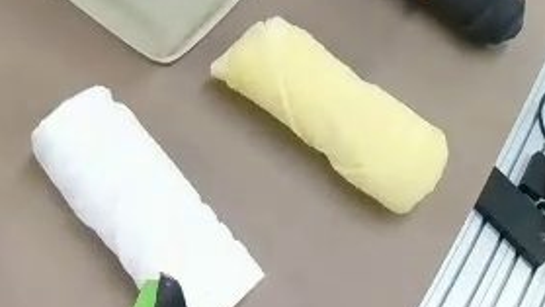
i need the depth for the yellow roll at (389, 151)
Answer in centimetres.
61.2 centimetres
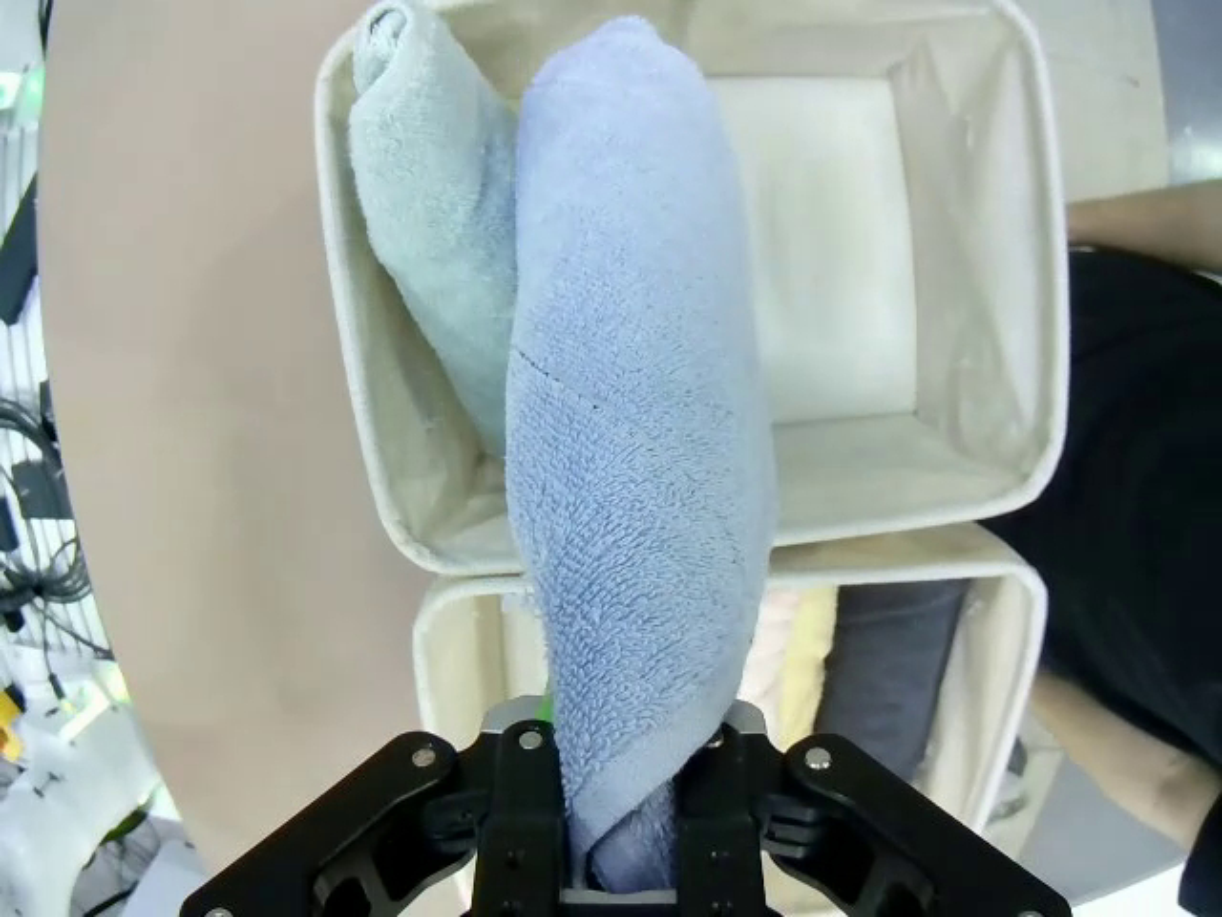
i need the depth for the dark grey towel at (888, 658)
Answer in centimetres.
34.8 centimetres
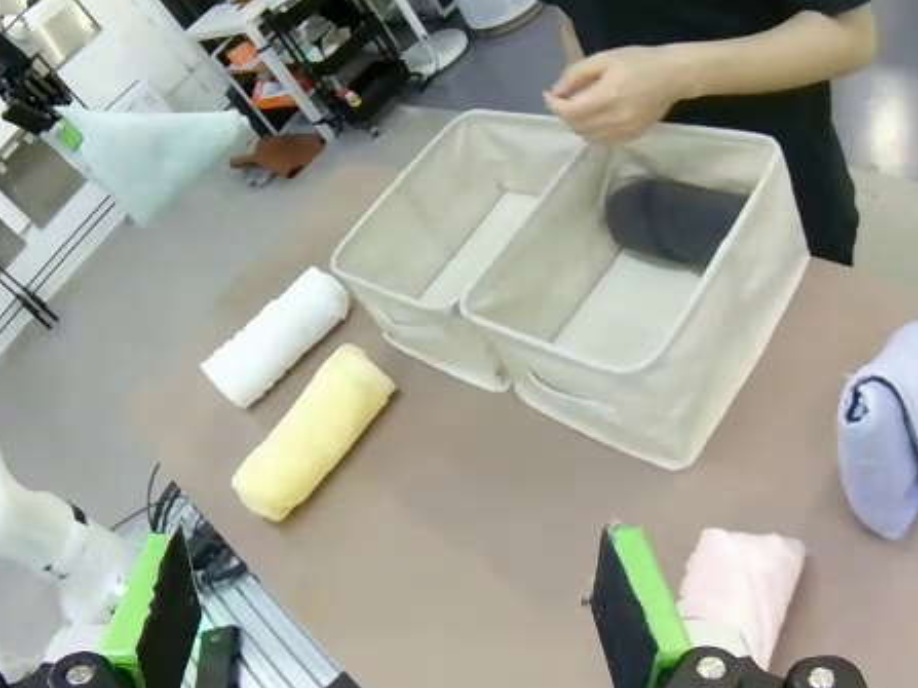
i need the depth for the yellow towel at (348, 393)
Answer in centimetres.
82.7 centimetres
